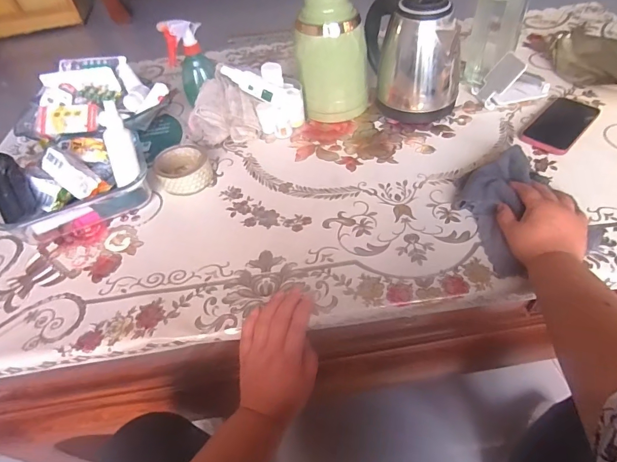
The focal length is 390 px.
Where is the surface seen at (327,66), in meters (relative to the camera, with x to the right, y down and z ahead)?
(0.035, -0.295, 0.695)

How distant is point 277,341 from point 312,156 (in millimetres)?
348

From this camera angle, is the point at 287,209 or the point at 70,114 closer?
the point at 287,209

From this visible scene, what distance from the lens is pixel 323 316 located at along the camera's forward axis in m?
0.496

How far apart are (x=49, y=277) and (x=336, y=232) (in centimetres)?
41.7

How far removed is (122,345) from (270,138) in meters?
0.430

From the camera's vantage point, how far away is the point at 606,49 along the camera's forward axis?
70.9 centimetres

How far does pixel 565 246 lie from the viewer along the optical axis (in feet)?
1.462

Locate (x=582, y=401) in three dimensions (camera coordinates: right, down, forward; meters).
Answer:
(0.229, 0.142, 0.311)

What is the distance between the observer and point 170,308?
0.520 metres

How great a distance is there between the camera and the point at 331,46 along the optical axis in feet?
2.193

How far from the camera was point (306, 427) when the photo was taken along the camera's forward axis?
33.56 inches

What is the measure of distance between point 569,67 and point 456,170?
1.260ft

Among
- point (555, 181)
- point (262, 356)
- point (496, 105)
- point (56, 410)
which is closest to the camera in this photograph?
point (262, 356)

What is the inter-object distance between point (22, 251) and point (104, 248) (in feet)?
0.418

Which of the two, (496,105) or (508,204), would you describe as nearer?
(508,204)

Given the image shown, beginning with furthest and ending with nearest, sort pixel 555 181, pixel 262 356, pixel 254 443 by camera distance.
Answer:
pixel 555 181
pixel 262 356
pixel 254 443

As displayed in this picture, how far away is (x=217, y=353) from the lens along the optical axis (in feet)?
2.351

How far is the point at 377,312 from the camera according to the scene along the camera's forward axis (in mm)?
490

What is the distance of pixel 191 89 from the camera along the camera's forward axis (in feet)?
2.546

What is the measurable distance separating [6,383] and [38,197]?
0.294 metres

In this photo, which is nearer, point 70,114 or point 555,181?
point 555,181

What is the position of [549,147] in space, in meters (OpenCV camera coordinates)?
(0.406, -0.141, 0.630)
